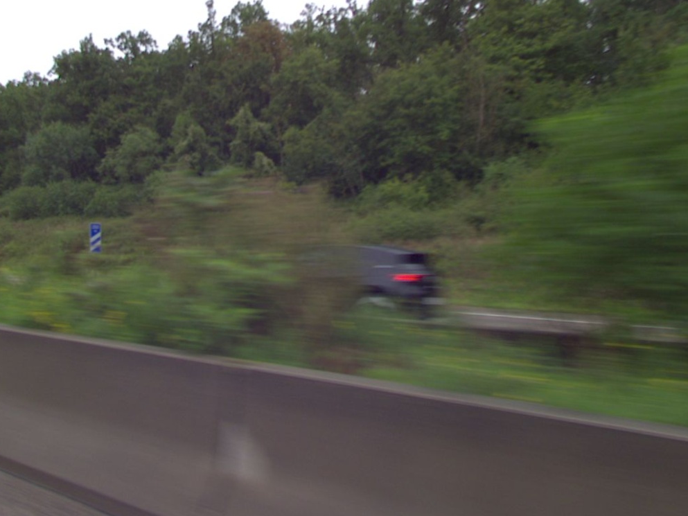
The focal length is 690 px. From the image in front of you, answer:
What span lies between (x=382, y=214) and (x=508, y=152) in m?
8.67

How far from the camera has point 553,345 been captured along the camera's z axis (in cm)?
455

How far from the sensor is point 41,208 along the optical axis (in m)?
47.9

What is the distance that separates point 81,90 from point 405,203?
4104cm

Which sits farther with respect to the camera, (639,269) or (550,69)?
(550,69)

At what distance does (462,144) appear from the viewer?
41847mm

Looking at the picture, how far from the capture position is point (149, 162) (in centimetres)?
4950

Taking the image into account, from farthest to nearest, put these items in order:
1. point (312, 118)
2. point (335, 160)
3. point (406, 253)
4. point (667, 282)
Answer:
point (312, 118) > point (335, 160) > point (406, 253) > point (667, 282)

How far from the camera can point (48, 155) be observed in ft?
176

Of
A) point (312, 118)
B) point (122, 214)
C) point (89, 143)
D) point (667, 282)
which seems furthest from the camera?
point (89, 143)

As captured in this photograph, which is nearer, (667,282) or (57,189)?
(667,282)

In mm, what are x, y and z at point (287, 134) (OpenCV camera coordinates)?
(-4338, -9165, 52283)

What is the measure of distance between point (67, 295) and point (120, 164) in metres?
45.5

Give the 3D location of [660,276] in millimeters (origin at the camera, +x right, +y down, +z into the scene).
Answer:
(1544, 80, 3818)

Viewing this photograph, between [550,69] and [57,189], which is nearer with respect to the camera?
[550,69]

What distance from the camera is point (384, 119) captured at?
141ft

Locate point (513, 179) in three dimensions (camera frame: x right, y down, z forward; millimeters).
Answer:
(7727, -3648, 34160)

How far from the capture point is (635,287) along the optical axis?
393 centimetres

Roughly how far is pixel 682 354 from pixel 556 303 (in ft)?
2.31

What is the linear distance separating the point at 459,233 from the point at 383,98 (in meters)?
16.1

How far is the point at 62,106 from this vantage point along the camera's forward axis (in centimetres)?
6543

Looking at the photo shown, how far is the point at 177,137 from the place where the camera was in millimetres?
49604

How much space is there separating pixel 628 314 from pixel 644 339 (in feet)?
0.83
